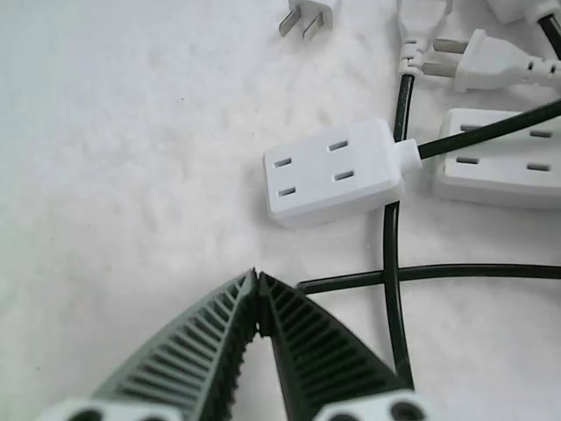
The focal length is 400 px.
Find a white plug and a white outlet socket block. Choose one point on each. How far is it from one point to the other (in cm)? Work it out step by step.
White plug: pixel (342, 173), depth ~ 13.3 cm
White outlet socket block: pixel (511, 170), depth ~ 12.5 cm
Gap in the image plane ~ 5.1 cm
Depth gap = 13.3 - 12.5 = 0.8 cm
Total distance = sqrt(gap in the image plane**2 + depth gap**2) = sqrt(5.1**2 + 0.8**2) = 5.2 cm
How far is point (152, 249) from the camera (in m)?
0.153
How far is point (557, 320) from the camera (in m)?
0.125
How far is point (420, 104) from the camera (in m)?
0.147
